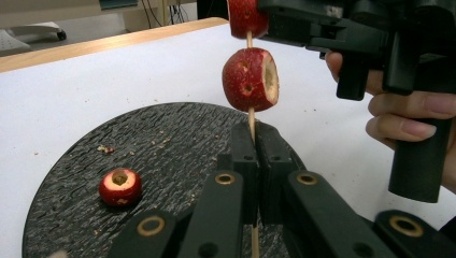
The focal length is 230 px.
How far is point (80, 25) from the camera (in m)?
1.716
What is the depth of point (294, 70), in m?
0.393
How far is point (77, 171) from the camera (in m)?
0.184
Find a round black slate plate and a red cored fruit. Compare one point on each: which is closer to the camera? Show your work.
Round black slate plate: at (168, 138), depth ~ 23.0 cm
Red cored fruit: at (120, 185), depth ~ 16.9 cm
Comparison: 16.9 < 23.0
Closer: red cored fruit
